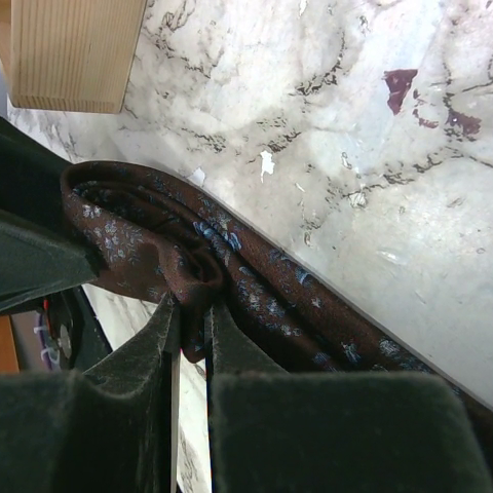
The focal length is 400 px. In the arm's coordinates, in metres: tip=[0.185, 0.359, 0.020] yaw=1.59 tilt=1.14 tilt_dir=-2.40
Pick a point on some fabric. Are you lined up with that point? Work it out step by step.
Fabric: pixel (163, 236)
Going straight down, the gripper lands at: (222, 298)
Error right in the picture ≈ -0.005 m
Error up in the picture ≈ 0.024 m
Picture right, in the arm's axes = (cos(yaw), sin(yaw)) = (cos(1.59), sin(1.59)) = (-0.019, 1.000)
Picture up, in the arm's axes = (-sin(yaw), cos(yaw)) = (-1.000, -0.019)
Move = error right * picture right + error up * picture up = -0.005 * (-0.019, 1.000) + 0.024 * (-1.000, -0.019) = (-0.024, -0.005) m
New position = tip + move = (0.185, 0.359) + (-0.024, -0.005) = (0.161, 0.354) m
Distance to move = sqrt((-0.024)^2 + (-0.005)^2) = 0.025 m
Lined up (within 0.02 m)? 0.025 >= 0.02, so no
